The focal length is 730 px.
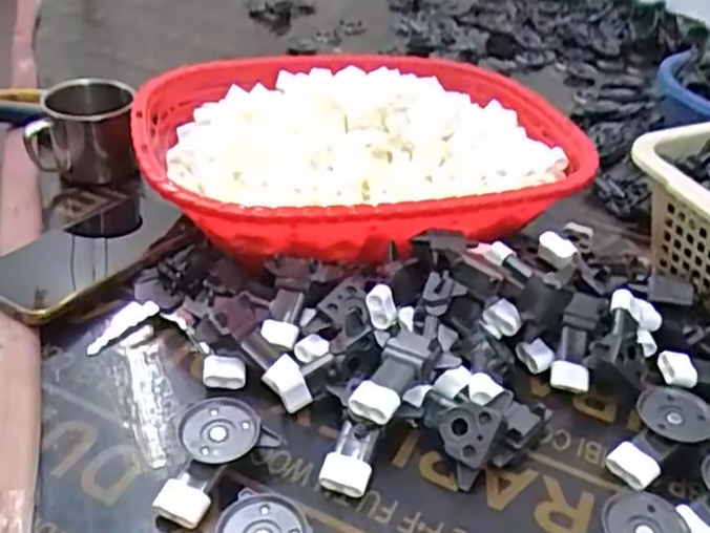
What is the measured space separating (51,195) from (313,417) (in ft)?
1.150

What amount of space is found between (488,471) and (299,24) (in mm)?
870

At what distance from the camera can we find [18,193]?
60.9 centimetres

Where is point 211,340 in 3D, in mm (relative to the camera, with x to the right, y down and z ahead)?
(-87, 45, 442)

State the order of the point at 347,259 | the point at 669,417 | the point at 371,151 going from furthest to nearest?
the point at 371,151
the point at 347,259
the point at 669,417

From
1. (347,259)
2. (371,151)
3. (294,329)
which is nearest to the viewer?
(294,329)

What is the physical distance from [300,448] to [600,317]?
0.214 metres

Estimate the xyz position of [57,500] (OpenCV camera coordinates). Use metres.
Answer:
(-0.156, 0.123, 0.380)

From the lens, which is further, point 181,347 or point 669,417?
point 181,347

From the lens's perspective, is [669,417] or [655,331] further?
[655,331]

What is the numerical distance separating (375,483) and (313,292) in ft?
0.463

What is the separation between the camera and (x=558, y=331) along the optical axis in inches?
18.94

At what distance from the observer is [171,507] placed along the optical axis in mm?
372

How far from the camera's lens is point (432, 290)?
464 mm

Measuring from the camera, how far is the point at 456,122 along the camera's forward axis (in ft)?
2.047

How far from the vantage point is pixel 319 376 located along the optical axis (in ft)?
1.431

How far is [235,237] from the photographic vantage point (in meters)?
0.488

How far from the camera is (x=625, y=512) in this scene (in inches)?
14.63

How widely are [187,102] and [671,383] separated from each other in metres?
0.446

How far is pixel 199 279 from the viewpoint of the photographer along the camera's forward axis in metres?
0.509

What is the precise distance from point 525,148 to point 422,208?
7.26 inches

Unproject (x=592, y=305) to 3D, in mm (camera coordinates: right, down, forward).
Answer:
(156, 26, 477)

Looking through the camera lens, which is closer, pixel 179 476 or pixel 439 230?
pixel 179 476
